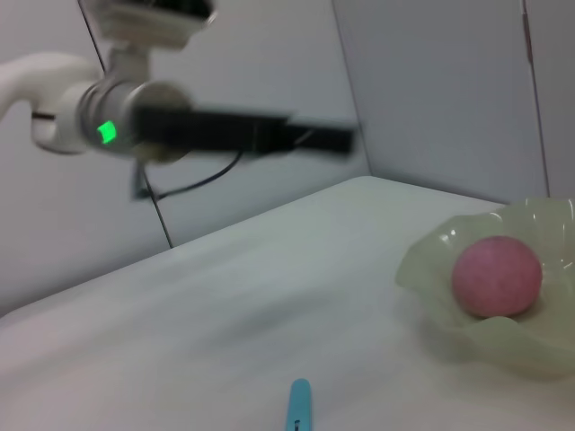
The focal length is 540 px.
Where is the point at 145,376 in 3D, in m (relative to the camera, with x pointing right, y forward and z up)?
(-0.134, 0.497, -0.145)

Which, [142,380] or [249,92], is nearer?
[142,380]

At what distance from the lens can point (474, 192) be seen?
2.337 feet

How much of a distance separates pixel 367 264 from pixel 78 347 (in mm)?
322

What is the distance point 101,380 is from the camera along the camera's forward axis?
1.678 ft

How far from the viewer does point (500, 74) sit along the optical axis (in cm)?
59.4

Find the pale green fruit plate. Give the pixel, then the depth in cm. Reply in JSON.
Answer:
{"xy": [431, 260], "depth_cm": 46.4}

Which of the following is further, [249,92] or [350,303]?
[249,92]

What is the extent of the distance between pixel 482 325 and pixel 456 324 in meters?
0.06

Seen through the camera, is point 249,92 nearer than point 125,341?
No

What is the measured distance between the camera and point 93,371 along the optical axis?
53.0 centimetres

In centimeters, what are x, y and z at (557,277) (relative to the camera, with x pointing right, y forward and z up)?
(22.3, 46.6, -5.2)

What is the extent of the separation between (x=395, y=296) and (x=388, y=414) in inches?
6.32

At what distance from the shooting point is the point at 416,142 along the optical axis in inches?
31.29

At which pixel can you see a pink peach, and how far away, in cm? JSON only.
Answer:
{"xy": [497, 276], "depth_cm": 41.3}

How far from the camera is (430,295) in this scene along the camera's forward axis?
16.36 inches

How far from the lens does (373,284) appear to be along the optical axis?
1.808 ft

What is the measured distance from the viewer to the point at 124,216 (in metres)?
0.82

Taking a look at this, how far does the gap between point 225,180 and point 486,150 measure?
402mm
